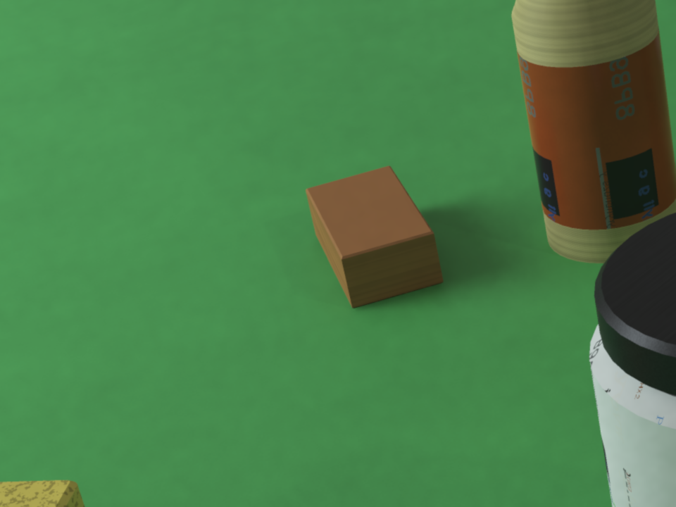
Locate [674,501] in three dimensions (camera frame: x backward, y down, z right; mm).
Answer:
(-420, 60, 81)

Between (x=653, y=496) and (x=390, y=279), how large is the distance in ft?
0.883

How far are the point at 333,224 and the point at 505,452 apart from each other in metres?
0.155

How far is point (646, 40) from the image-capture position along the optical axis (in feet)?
2.116

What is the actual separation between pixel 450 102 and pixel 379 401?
0.259m

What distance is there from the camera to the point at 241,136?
0.862 m

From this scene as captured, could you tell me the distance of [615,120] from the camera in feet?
2.134

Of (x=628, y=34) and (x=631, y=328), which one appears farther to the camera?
(x=628, y=34)

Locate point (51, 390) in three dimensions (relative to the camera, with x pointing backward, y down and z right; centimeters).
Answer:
(-67.8, 5.3, -11.1)

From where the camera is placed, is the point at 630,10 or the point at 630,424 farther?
the point at 630,10

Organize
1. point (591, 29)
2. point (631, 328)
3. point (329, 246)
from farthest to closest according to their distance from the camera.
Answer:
point (329, 246), point (591, 29), point (631, 328)

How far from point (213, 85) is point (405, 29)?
109 mm

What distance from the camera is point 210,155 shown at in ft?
2.782

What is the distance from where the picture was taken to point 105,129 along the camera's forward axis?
0.905m

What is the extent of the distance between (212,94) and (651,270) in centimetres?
51.3

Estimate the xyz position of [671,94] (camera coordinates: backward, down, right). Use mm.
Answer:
(-805, -74, 154)

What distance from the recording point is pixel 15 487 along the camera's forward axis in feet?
1.889

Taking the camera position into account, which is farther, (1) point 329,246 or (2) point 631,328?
(1) point 329,246

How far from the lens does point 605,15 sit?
633mm

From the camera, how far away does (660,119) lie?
0.662 m

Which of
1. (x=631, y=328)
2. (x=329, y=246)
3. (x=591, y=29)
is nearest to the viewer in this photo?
(x=631, y=328)

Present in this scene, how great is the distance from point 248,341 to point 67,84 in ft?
1.124

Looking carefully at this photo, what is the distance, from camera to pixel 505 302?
66.8 cm
